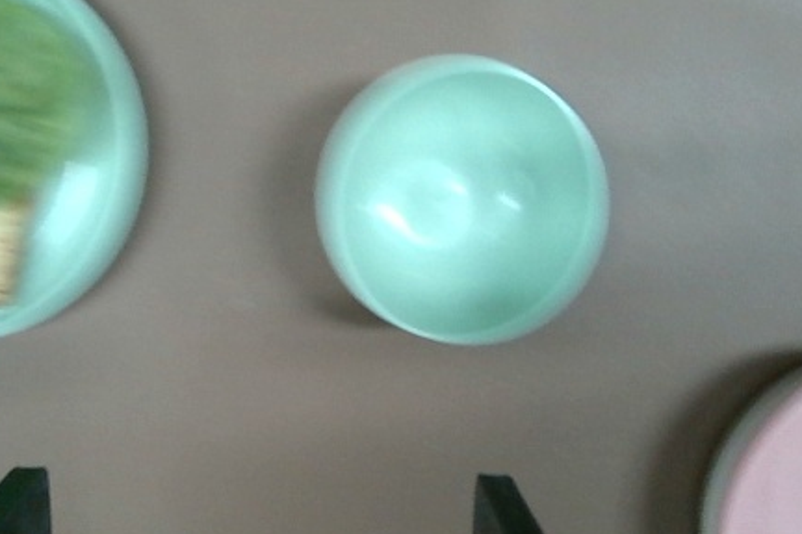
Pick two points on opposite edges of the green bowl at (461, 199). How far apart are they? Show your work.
True size ≈ 13.9 cm
Edge pixels: (360, 302), (562, 100)
Apparent size = √((562 − 360)² + (302 − 100)²) = 286 px
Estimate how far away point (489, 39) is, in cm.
39.8
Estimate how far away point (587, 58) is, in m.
0.40
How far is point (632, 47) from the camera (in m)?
0.41
